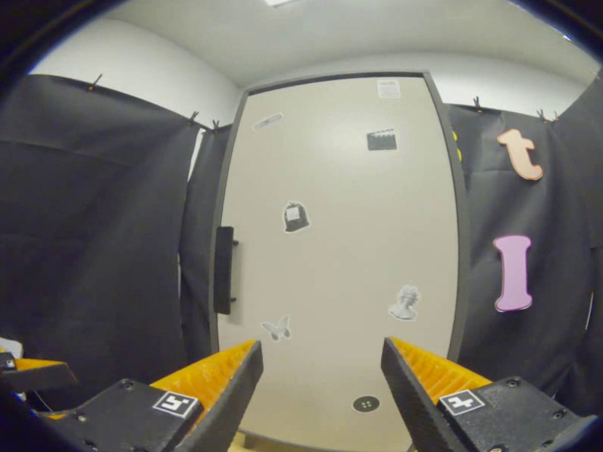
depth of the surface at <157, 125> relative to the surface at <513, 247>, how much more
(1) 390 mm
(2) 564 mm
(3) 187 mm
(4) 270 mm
4
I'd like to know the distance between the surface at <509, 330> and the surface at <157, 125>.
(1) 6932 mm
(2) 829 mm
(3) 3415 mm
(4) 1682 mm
4
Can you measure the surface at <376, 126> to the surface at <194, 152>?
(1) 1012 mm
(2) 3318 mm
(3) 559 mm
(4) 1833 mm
1
